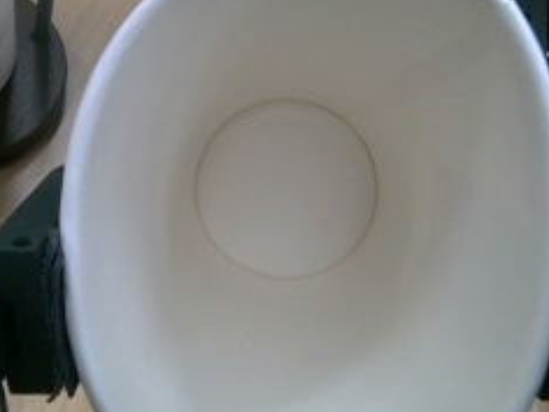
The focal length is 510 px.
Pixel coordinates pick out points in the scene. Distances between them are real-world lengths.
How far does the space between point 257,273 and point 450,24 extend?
85 millimetres

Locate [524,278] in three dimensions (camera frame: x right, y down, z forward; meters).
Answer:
(0.036, 0.010, 0.078)

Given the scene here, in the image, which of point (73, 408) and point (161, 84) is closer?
point (161, 84)

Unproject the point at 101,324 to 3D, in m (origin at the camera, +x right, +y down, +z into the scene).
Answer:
(-0.026, 0.018, 0.074)

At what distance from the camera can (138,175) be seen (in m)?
0.088

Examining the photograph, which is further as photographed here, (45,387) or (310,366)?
(310,366)

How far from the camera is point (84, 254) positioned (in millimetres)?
72

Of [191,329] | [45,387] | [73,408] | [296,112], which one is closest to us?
[45,387]

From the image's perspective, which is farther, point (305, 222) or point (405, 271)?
point (305, 222)

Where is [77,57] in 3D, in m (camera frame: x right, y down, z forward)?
(-0.095, -0.072, 0.232)

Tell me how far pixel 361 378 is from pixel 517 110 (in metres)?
0.050

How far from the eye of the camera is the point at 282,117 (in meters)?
0.133

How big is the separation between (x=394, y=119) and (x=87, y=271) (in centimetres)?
6.7

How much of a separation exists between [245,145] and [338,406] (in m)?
0.072

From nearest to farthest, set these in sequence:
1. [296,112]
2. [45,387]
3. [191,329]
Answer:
1. [45,387]
2. [191,329]
3. [296,112]

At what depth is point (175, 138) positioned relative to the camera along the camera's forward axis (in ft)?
0.332

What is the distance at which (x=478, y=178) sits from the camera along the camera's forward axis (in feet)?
0.282

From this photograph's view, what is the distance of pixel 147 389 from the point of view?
77 mm

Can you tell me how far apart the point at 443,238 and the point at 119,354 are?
0.059m

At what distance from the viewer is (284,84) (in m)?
0.119

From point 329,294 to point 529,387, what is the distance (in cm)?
5.4

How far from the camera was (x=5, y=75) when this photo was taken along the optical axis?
19.5 cm

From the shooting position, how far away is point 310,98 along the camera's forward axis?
12.9cm
